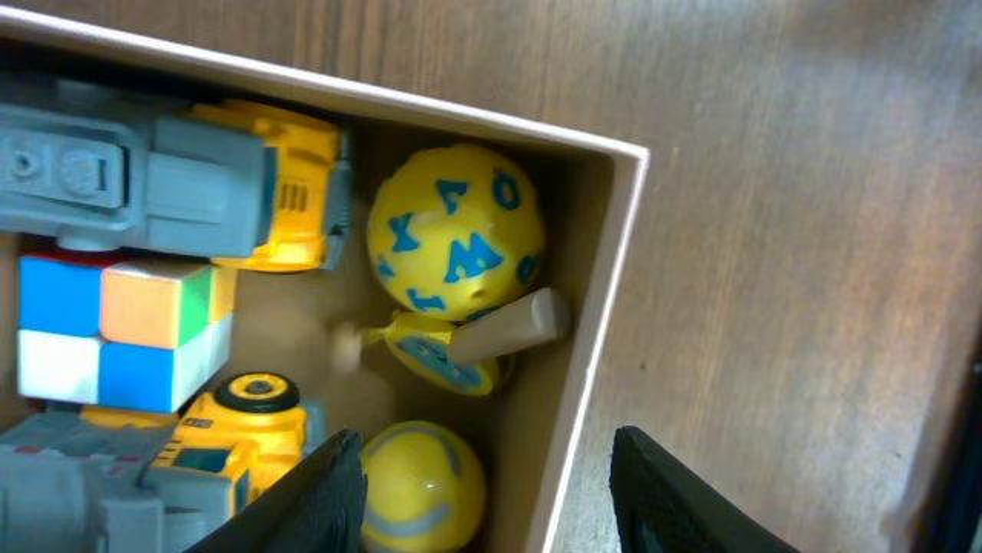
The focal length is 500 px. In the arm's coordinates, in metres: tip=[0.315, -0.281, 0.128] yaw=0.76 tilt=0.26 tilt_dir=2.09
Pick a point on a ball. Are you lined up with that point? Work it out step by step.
Ball: pixel (454, 221)
Spot straight below the gripper: (475, 331)
Offset right in the picture ≈ -0.006 m
Offset up in the picture ≈ 0.037 m
Picture right, in the arm's axes = (cos(yaw), sin(yaw)) = (cos(0.76), sin(0.76)) = (0.725, 0.689)
Picture up, in the arm's axes = (-sin(yaw), cos(yaw)) = (-0.689, 0.725)
Move = offset right * picture right + offset up * picture up = -0.006 * (0.725, 0.689) + 0.037 * (-0.689, 0.725) = (-0.030, 0.023) m
Goal = tip + move = (0.315, -0.281) + (-0.030, 0.023) = (0.285, -0.258) m
Length of the move = sqrt((-0.030)^2 + 0.023^2) = 0.038 m
Lined up (within 0.02 m)? 0.038 >= 0.02, so no
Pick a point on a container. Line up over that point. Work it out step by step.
Container: pixel (493, 420)
Spot straight below the gripper: (475, 331)
Offset right in the picture ≈ 0.010 m
Offset up in the picture ≈ -0.062 m
Picture right, in the arm's axes = (cos(yaw), sin(yaw)) = (cos(0.76), sin(0.76)) = (0.725, 0.689)
Picture up, in the arm's axes = (-sin(yaw), cos(yaw)) = (-0.689, 0.725)
Move = offset right * picture right + offset up * picture up = 0.010 * (0.725, 0.689) + (-0.062) * (-0.689, 0.725) = (0.050, -0.038) m
Goal = tip + move = (0.315, -0.281) + (0.050, -0.038) = (0.365, -0.319) m
Length of the move = sqrt(0.050^2 + (-0.038)^2) = 0.063 m
Lined up before moving (within 0.02 m)? 0.063 >= 0.02, so no
